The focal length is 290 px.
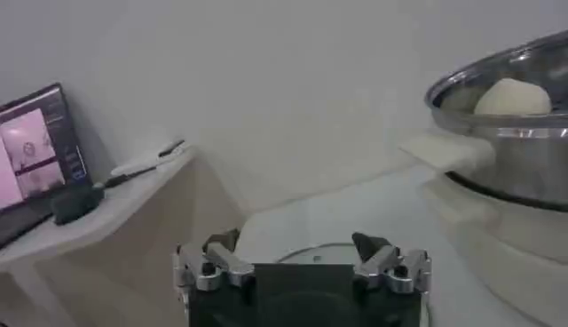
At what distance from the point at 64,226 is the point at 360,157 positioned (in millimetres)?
559

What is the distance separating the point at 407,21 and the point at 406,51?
0.054 metres

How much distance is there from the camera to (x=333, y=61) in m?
0.590

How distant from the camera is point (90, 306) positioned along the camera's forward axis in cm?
87.8

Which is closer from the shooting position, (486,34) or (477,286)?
(477,286)

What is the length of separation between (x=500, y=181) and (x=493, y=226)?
0.056m

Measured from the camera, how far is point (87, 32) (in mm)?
620

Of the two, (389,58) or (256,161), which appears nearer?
(389,58)

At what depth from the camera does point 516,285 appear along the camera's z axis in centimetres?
27.5

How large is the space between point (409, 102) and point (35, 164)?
2.780ft

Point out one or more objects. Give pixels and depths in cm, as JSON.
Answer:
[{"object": "steamer", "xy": [505, 133], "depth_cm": 21.7}]

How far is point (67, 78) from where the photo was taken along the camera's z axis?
65.6 cm

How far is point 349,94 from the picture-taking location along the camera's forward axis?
608 mm

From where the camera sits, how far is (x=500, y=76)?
0.381m

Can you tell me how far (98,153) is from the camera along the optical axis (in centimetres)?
70.7

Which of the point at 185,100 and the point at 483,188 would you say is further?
the point at 185,100

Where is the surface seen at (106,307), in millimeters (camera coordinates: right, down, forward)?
(-538, 423, 875)

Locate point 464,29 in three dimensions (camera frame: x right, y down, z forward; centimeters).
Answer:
(33.7, -25.7, 54.4)
